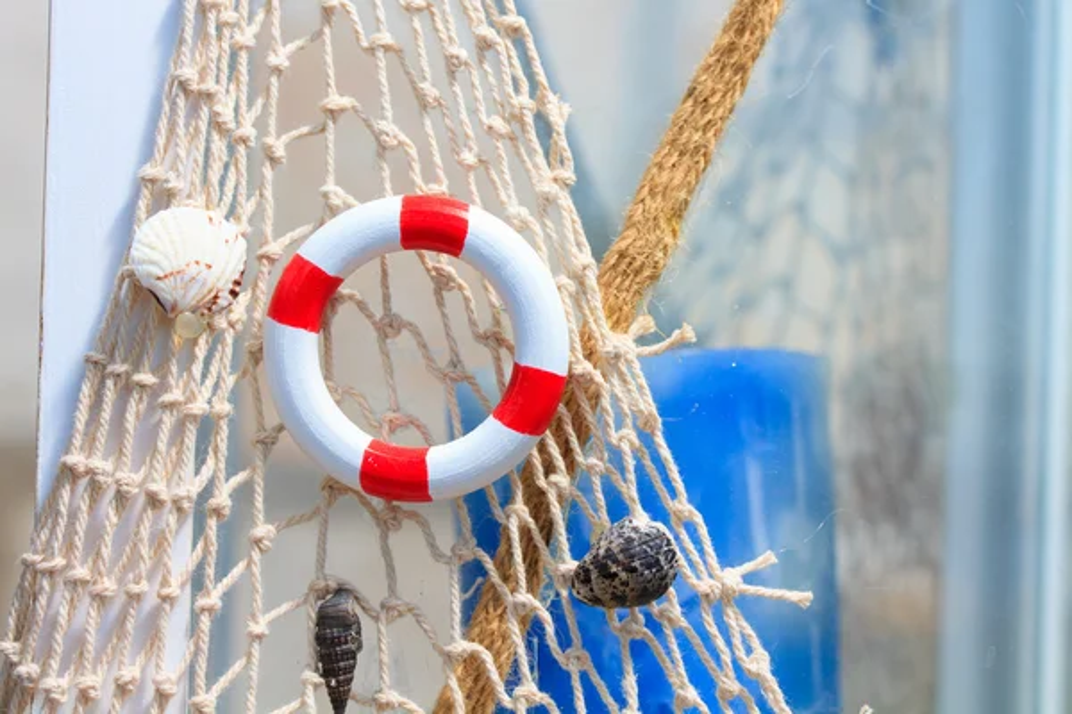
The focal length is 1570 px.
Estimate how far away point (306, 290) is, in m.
0.464
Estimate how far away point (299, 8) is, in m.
0.519
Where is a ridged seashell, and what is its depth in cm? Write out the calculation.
Pixel: (190, 259)
Edge pixels: (136, 234), (240, 286)
Apparent span = sqrt((240 - 136)^2 + (286 - 234)^2) = 116 px
True span: about 3.4 cm
Depth = focal length * true span / apparent span = 1570 * 3.4 / 116 = 46.0 cm
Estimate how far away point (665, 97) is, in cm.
55.0
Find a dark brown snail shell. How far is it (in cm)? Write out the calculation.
Pixel: (628, 564)
Edge pixels: (574, 593), (672, 539)
Apparent span = sqrt((672 - 574)^2 + (593 - 539)^2) = 112 px
True span: about 3.3 cm
Depth = focal length * true span / apparent span = 1570 * 3.3 / 112 = 46.3 cm
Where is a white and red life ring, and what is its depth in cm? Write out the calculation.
Pixel: (308, 372)
Edge pixels: (318, 232), (515, 464)
Apparent span = sqrt((515 - 318)^2 + (464 - 232)^2) = 304 px
True span: about 9.0 cm
Depth = focal length * true span / apparent span = 1570 * 9.0 / 304 = 46.5 cm
